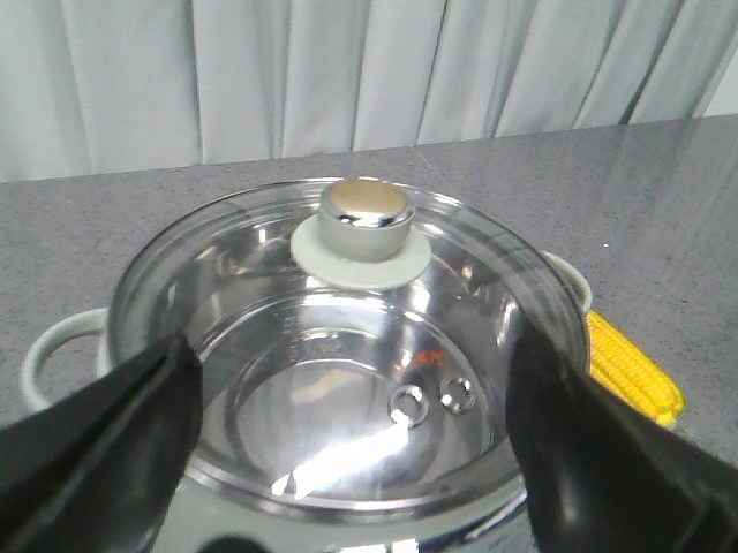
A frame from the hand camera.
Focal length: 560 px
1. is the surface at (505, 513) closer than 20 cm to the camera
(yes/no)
No.
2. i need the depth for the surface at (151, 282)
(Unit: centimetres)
Roughly 29.0 cm.
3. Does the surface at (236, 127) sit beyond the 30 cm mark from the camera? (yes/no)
Yes.
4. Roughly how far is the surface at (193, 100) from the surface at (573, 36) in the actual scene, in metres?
Roughly 0.497 m.
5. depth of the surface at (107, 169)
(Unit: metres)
Roughly 0.618 m.
